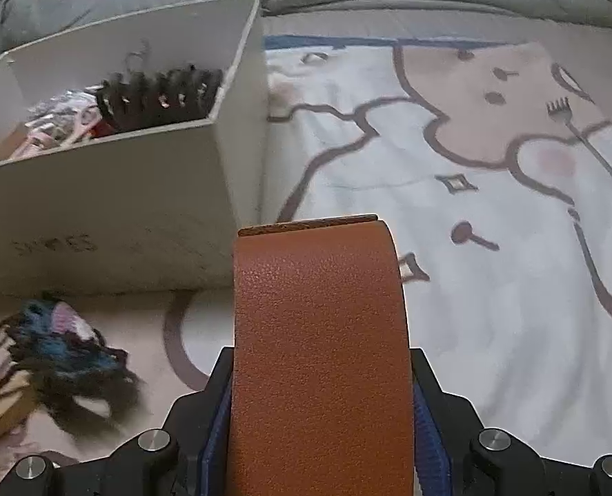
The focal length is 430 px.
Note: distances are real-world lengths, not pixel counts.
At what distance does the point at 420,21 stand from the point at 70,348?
2.306 ft

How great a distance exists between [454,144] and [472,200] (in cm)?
7.8

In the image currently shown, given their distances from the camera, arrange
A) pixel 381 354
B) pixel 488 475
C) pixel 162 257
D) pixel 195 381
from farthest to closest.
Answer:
pixel 162 257 → pixel 195 381 → pixel 381 354 → pixel 488 475

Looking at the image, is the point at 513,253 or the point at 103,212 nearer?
the point at 103,212

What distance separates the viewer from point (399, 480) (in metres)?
0.085

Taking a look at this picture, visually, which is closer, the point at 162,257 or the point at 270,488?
the point at 270,488

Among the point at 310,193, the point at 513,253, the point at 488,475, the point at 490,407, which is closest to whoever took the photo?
the point at 488,475

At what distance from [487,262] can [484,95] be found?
0.251m

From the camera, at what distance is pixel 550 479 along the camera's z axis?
0.065 metres

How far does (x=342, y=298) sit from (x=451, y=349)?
0.142 metres

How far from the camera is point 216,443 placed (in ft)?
0.262

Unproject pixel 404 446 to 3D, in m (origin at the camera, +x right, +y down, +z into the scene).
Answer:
(0.022, 0.045, 0.088)

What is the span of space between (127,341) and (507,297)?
0.767 ft

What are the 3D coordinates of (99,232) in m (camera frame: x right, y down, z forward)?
(-0.119, -0.009, 0.224)

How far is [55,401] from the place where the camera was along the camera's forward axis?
6.80 inches

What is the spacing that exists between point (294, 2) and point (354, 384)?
766mm

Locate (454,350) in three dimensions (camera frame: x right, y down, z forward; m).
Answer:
(0.081, 0.057, 0.220)

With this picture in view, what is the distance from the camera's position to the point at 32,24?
2.007 ft

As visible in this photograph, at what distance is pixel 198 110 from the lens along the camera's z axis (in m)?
0.293

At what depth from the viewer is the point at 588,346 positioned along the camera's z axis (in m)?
0.210

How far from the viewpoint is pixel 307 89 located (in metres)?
0.422

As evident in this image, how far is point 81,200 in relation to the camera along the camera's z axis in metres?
0.206

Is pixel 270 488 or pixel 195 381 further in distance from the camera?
pixel 195 381
